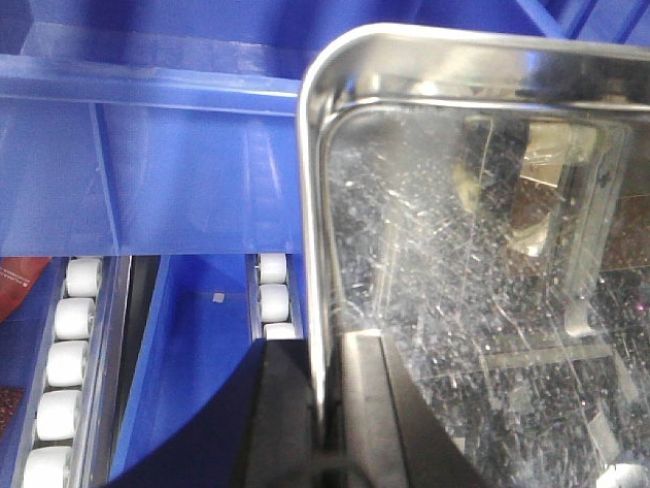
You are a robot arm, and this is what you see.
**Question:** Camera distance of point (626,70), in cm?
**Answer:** 18.9

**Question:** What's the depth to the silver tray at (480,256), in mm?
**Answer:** 156

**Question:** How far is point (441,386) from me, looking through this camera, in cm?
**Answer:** 14.8

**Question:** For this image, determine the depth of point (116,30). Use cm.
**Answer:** 55.3

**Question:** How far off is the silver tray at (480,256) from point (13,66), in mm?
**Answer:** 236

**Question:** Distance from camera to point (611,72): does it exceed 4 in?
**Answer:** Yep.

